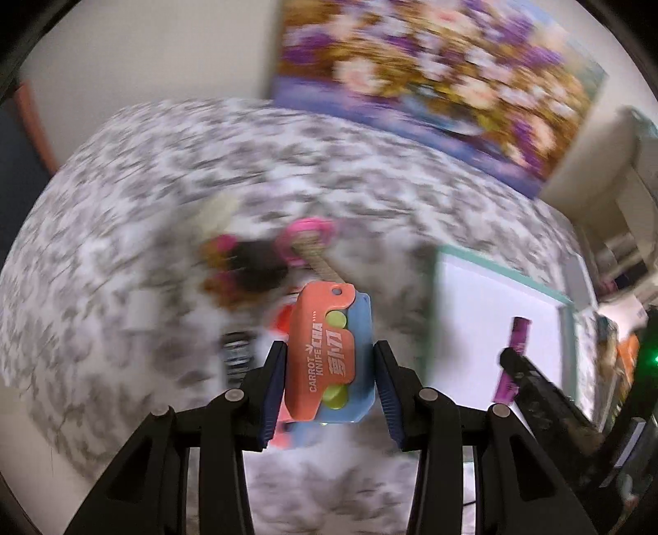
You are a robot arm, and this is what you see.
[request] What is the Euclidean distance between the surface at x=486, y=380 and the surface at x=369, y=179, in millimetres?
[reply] 301 mm
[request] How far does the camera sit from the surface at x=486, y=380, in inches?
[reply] 9.2 in
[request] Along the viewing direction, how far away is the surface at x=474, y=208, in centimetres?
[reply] 34.5 cm
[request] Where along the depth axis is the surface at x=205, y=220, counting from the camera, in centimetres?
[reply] 23.1 cm
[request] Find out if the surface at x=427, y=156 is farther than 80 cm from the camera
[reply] No
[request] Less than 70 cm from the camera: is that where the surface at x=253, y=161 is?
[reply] Yes
